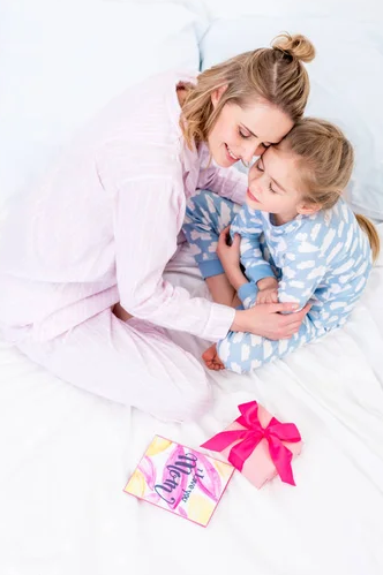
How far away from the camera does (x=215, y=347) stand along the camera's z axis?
4.72ft

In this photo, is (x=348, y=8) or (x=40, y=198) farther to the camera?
(x=348, y=8)

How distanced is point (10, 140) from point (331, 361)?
3.04ft

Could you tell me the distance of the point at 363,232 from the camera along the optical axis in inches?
58.2

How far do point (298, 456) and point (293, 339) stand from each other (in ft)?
0.89

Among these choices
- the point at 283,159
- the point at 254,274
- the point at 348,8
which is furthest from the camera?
the point at 348,8

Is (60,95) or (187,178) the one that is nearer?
(187,178)

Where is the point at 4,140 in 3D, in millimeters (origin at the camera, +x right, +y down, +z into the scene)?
(-461, -363, 1624)

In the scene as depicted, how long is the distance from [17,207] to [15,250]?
100 mm

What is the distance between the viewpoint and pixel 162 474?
1187mm

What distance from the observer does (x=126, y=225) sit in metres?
1.19

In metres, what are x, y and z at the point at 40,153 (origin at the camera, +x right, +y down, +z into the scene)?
(-0.37, -0.33, 1.62)

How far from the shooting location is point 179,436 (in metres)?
1.28

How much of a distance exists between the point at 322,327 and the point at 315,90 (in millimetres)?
599

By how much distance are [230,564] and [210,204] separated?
834 millimetres

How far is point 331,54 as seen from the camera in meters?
1.65

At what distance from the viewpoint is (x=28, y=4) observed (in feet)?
5.47

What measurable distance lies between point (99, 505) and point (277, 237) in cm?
62

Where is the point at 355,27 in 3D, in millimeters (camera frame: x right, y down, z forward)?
(425, -674, 1715)

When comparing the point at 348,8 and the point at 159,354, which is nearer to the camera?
the point at 159,354

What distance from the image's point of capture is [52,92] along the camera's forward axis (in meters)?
1.63

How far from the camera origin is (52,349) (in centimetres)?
134

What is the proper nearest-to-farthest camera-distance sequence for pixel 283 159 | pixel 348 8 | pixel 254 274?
pixel 283 159, pixel 254 274, pixel 348 8
